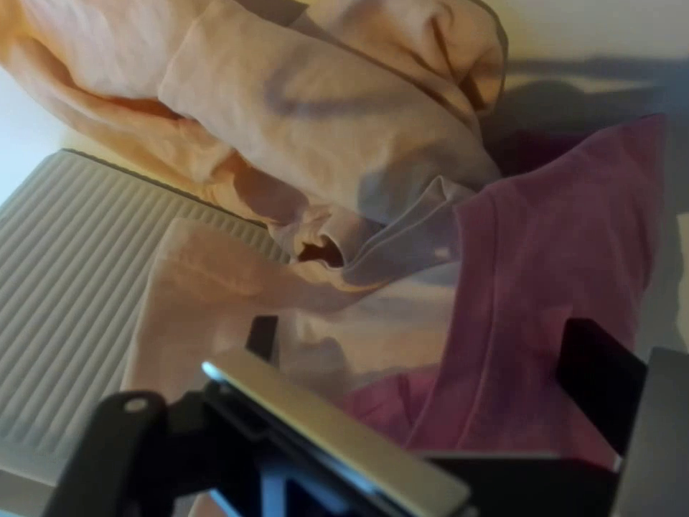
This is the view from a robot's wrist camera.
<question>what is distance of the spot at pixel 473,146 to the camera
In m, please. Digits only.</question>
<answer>0.176</answer>
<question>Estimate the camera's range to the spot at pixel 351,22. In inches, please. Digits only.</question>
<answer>6.8</answer>
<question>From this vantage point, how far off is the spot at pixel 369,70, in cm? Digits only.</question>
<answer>17.0</answer>
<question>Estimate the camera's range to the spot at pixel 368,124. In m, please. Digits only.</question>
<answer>0.167</answer>
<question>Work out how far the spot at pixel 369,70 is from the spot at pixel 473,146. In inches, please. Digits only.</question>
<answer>1.7</answer>
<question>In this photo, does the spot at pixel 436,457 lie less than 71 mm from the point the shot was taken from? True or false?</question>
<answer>false</answer>
